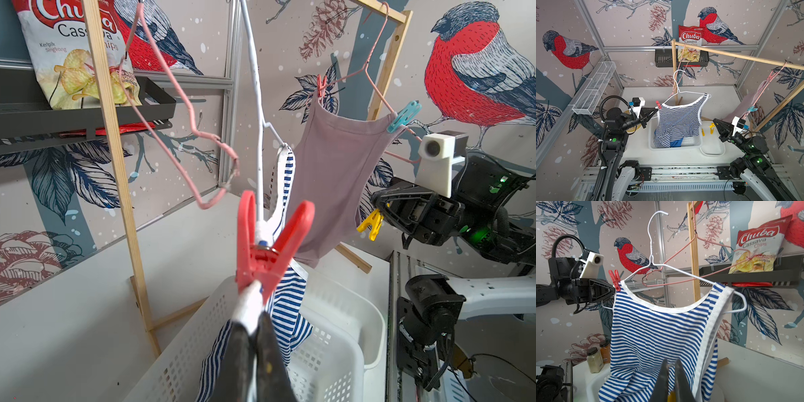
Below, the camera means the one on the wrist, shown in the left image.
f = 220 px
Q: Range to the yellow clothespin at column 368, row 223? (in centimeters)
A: 35.7 cm
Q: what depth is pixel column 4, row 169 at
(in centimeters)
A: 39.8 cm
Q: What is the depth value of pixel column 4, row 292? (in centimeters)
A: 44.0 cm
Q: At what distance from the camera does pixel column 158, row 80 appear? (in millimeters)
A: 579 mm
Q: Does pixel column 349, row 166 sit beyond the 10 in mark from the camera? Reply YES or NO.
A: YES
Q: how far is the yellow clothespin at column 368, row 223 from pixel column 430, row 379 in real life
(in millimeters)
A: 347 mm
